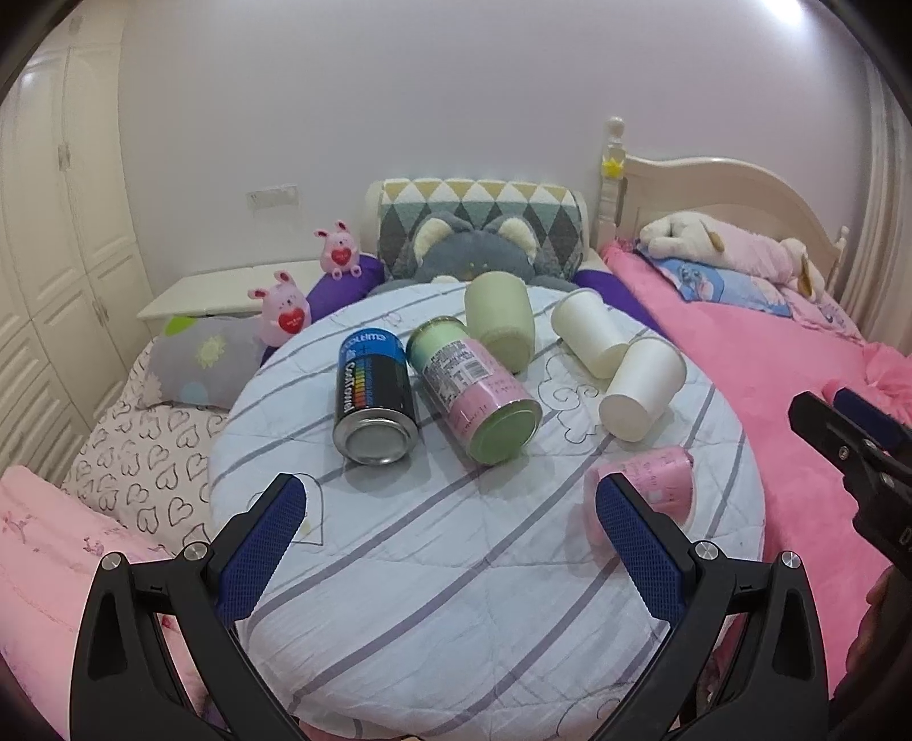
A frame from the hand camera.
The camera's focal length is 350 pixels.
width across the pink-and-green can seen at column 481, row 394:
60 millimeters
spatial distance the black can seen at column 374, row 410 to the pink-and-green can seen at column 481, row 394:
78 millimeters
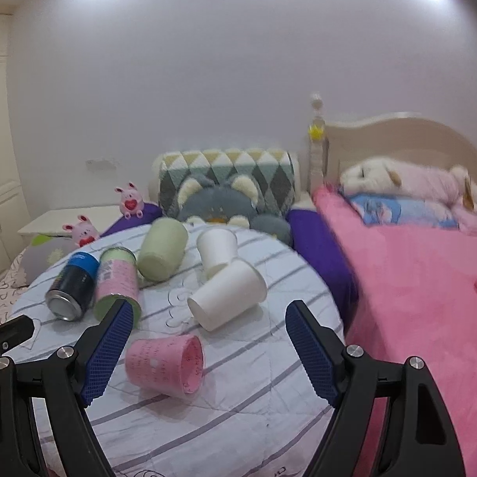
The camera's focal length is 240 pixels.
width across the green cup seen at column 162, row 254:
76 millimeters
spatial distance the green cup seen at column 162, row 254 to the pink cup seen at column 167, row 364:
214 millimeters
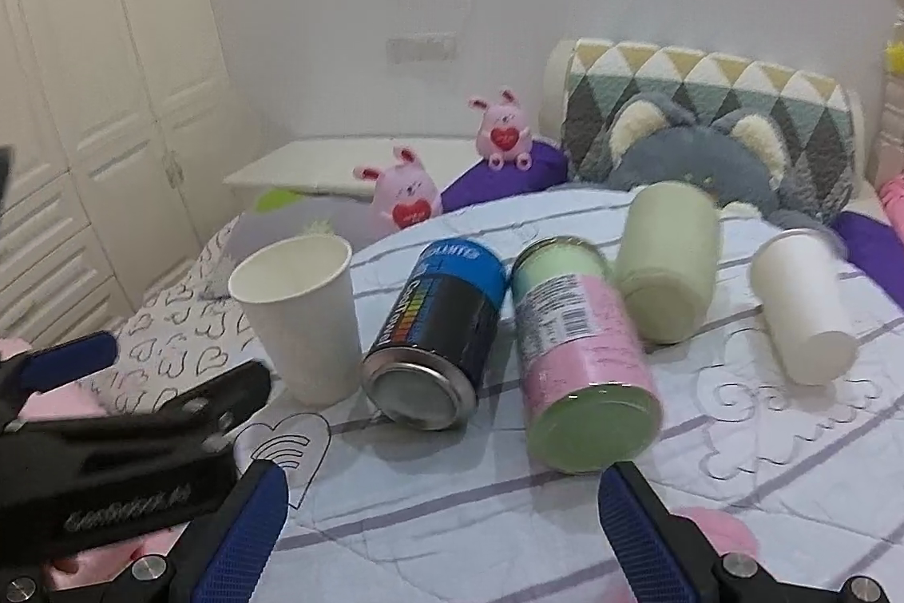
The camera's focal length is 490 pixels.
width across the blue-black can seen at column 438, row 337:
60 millimeters
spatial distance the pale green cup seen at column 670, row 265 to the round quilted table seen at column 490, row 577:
207 millimeters
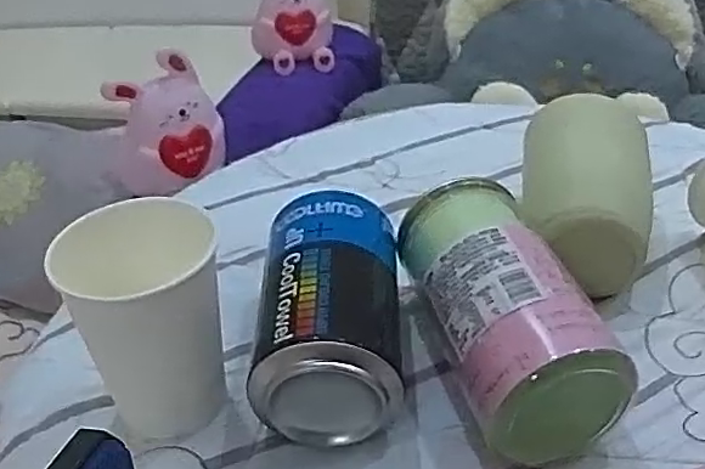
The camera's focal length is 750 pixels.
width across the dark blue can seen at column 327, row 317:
60 millimeters
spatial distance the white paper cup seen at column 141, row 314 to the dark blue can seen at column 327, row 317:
73 millimeters
